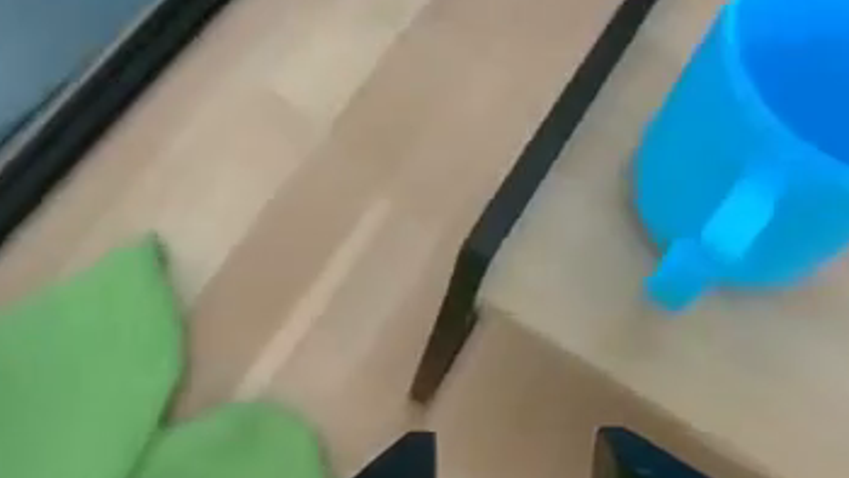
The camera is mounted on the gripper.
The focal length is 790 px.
(1) Suppose the photo fades out column by column, beginning on the right. Is the light-blue mug gone before the middle of the picture?
Solution: Yes
(2) Should a planner that only sees the right half of the picture be able to grasp the light-blue mug?
Solution: Yes
(3) If the photo were rotated 360 degrees, which side would the green cloth near column 18, row 471 end up on, right or left?
Solution: Left
